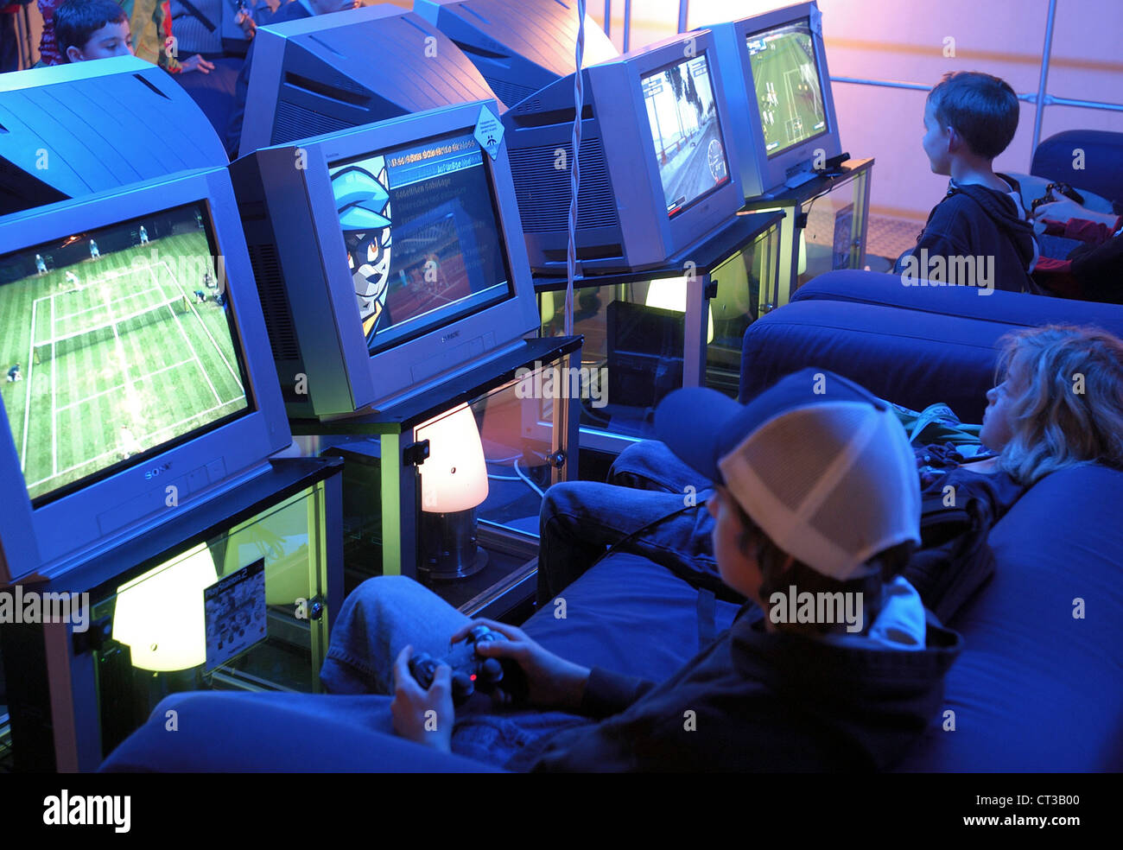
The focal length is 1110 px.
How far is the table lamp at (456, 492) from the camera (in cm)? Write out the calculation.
Edges: (451, 410), (455, 580)
Real span ≈ 30.6 cm
Apparent span = sqrt((455 - 451)^2 + (580 - 410)^2) = 170 px
Depth = focal length * real span / apparent span = 1110 * 30.6 / 170 = 199.8 cm
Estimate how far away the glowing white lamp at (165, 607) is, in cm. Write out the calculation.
Edges: (187, 551), (187, 670)
Real span ≈ 15.4 cm
Apparent span = 670 - 551 = 119 px
Depth = focal length * real span / apparent span = 1110 * 15.4 / 119 = 143.6 cm
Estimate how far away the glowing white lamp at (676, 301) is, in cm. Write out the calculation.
Edges: (648, 286), (713, 326)
Real span ≈ 18.4 cm
Apparent span = sqrt((713 - 648)^2 + (326 - 286)^2) = 76 px
Depth = focal length * real span / apparent span = 1110 * 18.4 / 76 = 268.7 cm
